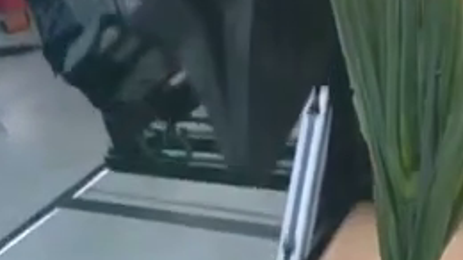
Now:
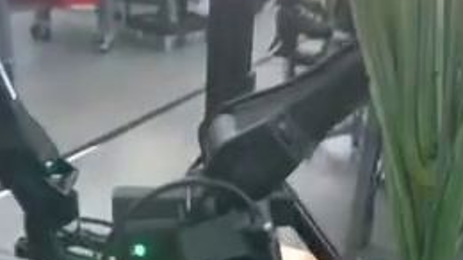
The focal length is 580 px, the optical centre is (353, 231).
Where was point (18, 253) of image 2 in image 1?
[110, 163]
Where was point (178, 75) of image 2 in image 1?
hidden
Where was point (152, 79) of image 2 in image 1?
hidden
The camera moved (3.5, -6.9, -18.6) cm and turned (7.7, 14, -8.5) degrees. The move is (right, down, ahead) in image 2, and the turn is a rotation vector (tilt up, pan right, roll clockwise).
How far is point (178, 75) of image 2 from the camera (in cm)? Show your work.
In image 1: hidden, so can't triangulate
Estimated depth ≈ 388.5 cm
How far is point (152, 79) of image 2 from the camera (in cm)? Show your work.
In image 1: hidden, so can't triangulate
Estimated depth ≈ 376.1 cm
